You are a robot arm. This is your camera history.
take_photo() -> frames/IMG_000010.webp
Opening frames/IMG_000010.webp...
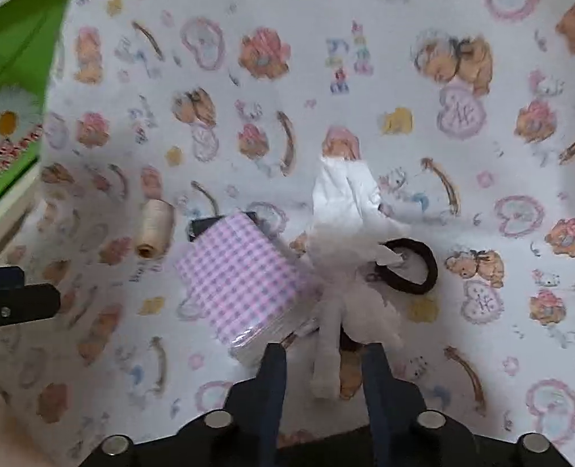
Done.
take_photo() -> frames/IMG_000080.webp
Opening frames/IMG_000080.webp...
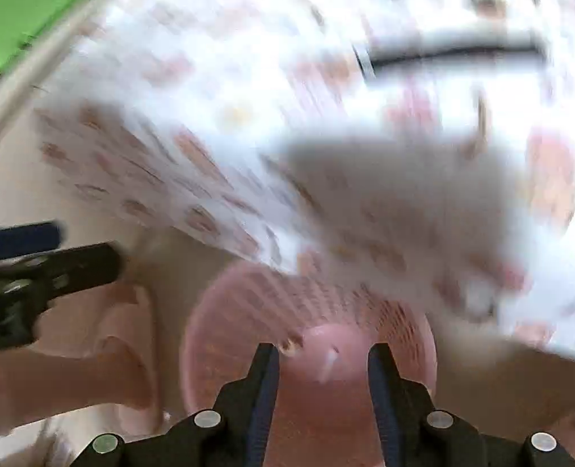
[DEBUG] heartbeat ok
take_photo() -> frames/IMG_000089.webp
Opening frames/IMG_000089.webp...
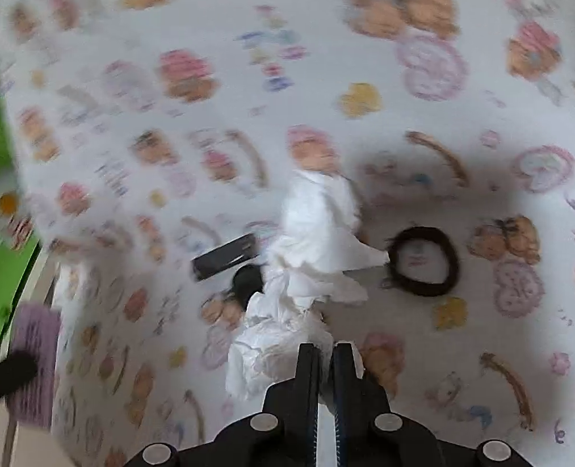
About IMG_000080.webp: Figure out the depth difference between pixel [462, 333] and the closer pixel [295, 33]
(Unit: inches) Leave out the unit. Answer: 10.5
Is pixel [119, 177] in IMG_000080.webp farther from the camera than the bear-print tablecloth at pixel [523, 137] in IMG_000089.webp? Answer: yes
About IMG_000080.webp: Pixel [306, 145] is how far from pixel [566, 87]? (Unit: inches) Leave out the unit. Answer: 5.2
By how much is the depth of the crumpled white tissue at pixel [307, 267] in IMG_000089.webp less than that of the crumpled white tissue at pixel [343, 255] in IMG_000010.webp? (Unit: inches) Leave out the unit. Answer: 1.0
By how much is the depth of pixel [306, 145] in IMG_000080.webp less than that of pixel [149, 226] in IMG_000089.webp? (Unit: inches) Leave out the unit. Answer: 5.2
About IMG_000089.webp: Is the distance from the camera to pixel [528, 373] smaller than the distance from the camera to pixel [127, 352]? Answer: yes
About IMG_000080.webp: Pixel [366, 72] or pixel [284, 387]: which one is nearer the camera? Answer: pixel [366, 72]
